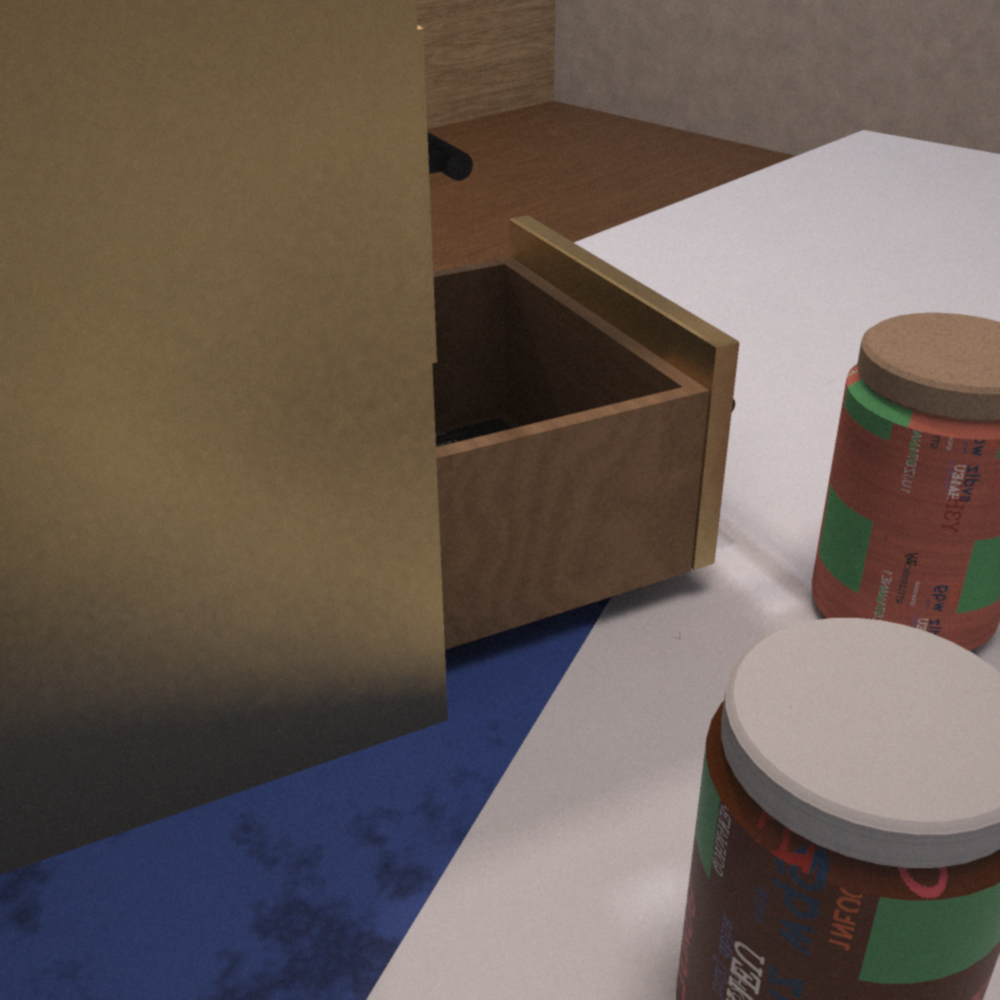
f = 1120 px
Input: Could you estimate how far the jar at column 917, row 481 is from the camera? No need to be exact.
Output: about 0.45 meters
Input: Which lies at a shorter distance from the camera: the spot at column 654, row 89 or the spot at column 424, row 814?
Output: the spot at column 424, row 814
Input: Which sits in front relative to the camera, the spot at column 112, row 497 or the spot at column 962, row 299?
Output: the spot at column 112, row 497
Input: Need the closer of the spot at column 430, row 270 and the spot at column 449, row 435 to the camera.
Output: the spot at column 430, row 270
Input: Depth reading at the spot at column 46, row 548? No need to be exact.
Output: about 0.35 meters
